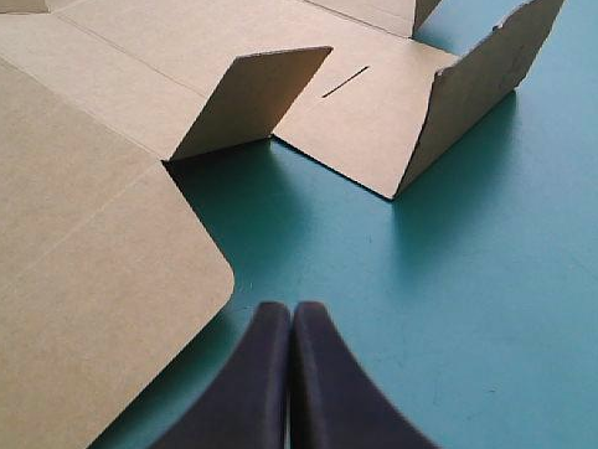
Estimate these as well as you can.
[request] the depth at point (591, 26)? Report lengths in centimeters.
[reply] It's about 56.9 cm away.
[request] What depth would a depth sensor at the camera report for point (84, 56)? Report lengths in centimeters.
[reply] The depth is 49.5 cm.
[request] Distance of point (372, 400) from the lens? Report lengths in centimeters.
[reply] Somewhere near 8.6 cm.
